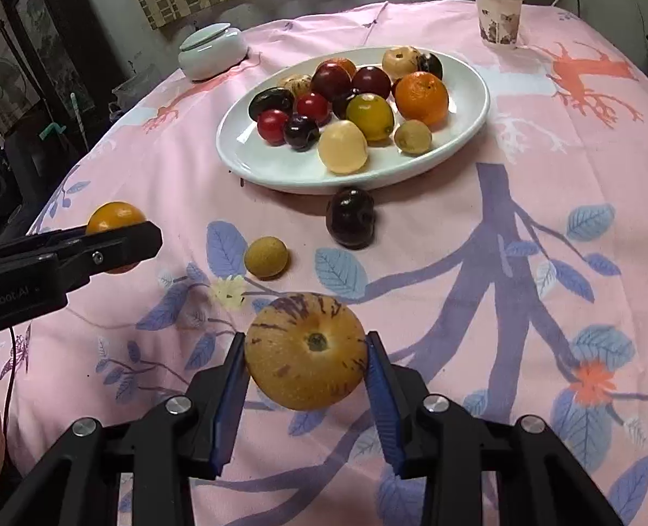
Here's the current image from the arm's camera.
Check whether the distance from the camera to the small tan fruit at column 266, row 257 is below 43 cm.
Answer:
Yes.
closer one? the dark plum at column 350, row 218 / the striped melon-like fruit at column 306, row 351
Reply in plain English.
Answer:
The striped melon-like fruit is nearer.
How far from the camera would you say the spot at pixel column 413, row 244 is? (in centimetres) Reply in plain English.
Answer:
20.3 cm.
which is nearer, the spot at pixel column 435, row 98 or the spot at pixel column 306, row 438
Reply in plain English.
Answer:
The spot at pixel column 306, row 438 is nearer.
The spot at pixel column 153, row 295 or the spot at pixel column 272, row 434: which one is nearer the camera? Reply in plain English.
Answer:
Closer: the spot at pixel column 272, row 434
